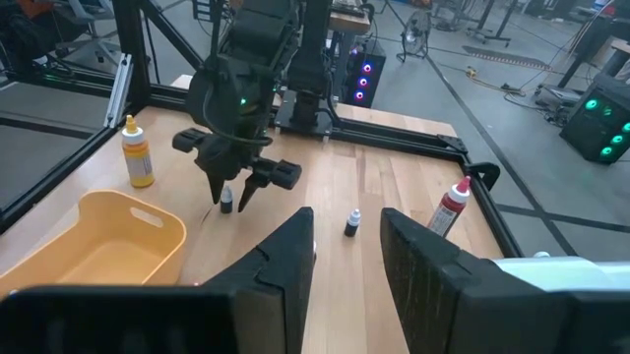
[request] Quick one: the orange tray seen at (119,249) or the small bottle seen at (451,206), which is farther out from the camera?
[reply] the small bottle
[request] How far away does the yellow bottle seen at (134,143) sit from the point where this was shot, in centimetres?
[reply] 45.8 centimetres
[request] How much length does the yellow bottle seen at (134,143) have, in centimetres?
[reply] 11.1 centimetres
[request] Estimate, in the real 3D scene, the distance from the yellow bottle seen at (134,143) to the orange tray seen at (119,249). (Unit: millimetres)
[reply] 151 millimetres
